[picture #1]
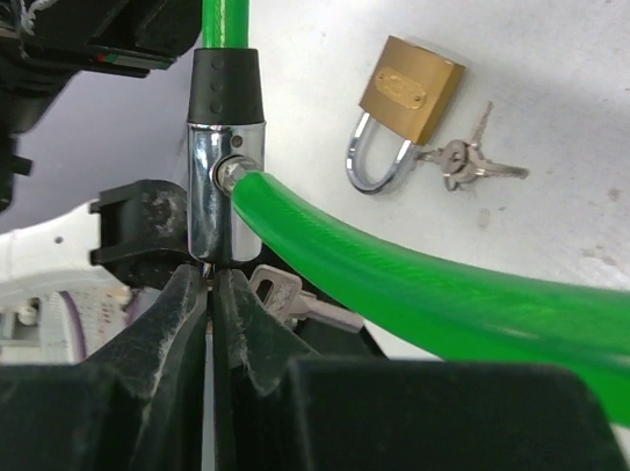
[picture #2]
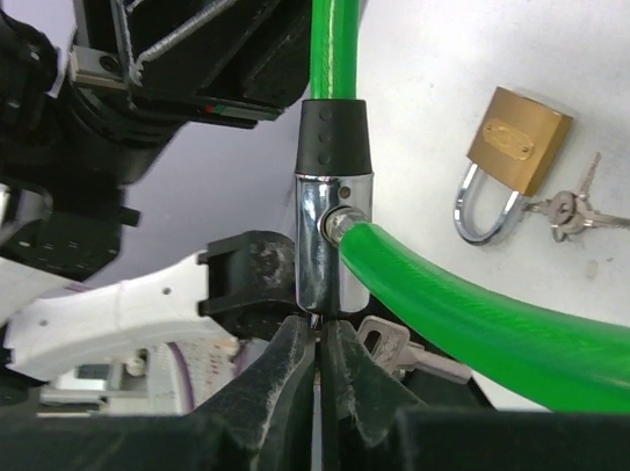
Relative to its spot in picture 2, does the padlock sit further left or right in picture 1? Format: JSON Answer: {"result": "left"}
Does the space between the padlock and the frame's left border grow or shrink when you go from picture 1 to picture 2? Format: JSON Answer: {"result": "grow"}
